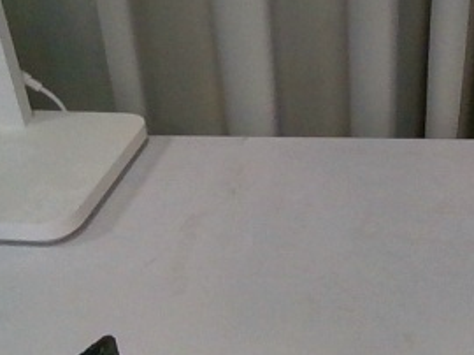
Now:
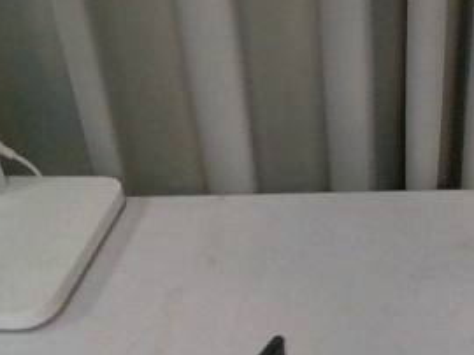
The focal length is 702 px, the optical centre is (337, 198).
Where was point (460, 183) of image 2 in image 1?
out of view
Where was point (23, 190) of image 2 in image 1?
[49, 122]
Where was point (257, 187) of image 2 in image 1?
[278, 130]
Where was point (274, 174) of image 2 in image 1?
[295, 120]
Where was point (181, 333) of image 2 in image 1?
[201, 251]
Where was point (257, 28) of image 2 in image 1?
out of view
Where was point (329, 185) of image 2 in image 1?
[349, 131]
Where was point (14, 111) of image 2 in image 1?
[41, 50]
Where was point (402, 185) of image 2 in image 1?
[422, 134]
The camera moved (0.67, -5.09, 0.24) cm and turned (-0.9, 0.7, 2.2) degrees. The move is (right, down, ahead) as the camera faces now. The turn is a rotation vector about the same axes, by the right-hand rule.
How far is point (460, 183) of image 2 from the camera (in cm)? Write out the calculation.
Same point in image 1: out of view, so can't triangulate
Estimated depth ~ 57.3 cm
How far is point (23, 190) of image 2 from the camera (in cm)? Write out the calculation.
Same point in image 1: (49, 122)
Lens distortion: small
Without the rotation = (49, 122) rotated by (0.9, -0.7, -2.2) degrees = (35, 122)
Shift in y = 122 - 190 = -68 px
Pixels from centre = 122 - 198 = -76 px
Depth = (focal length * move down - pixels from centre * move ahead) / shift = (702 * (-5.09) - (-76) * 0.24) / (-68) = (-3573.18 - (-18.24)) / (-68) = -3554.94 / (-68) = 52.3 cm
